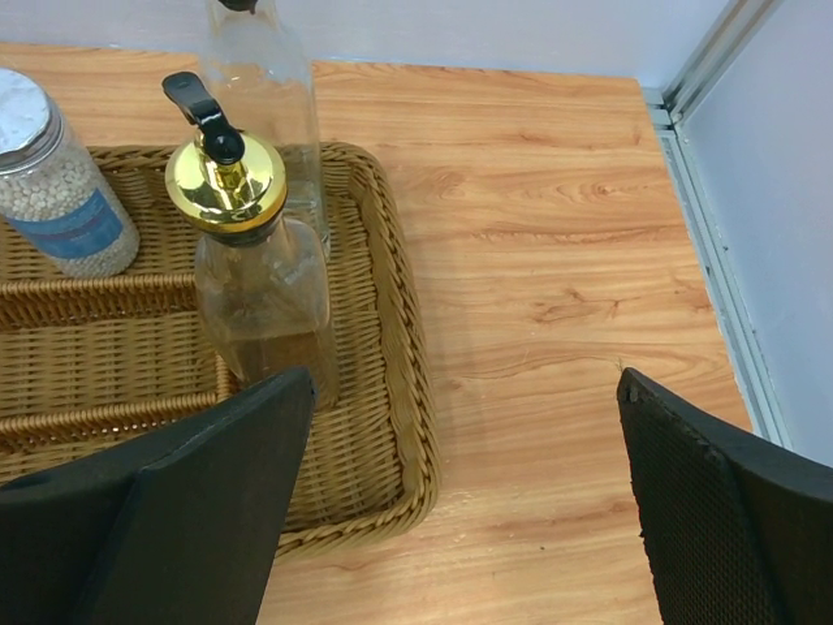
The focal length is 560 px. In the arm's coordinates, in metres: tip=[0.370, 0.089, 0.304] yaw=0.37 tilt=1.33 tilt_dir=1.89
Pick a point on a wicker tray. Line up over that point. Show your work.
Wicker tray: at (78, 363)
Where the gripper would land: (396, 499)
Offset right in the image ≈ -0.222 m
Offset up in the image ≈ 0.087 m
Image right, in the arm's axes = (cos(yaw), sin(yaw)) = (cos(0.37), sin(0.37)) = (0.932, 0.362)
Image up, in the arm's axes = (-sin(yaw), cos(yaw)) = (-0.362, 0.932)
Move = offset right × image right + offset up × image up = -0.222 × (0.932, 0.362) + 0.087 × (-0.362, 0.932) = (-0.238, 0.001) m
New position = tip + move = (0.370, 0.089) + (-0.238, 0.001) = (0.132, 0.090) m
Distance to move = √((-0.238)² + 0.001²) = 0.238 m
Already lined up (within 0.02 m)? 0.238 ≥ 0.02, so no
